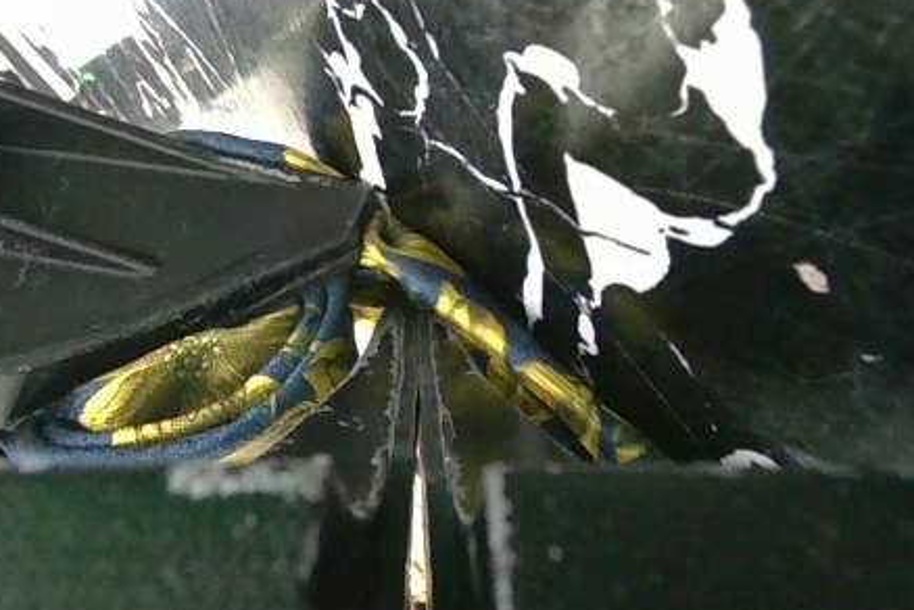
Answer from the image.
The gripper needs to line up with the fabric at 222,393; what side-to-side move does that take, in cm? left: 3.2
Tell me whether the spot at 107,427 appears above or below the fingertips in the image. below
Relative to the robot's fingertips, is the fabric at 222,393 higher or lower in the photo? lower
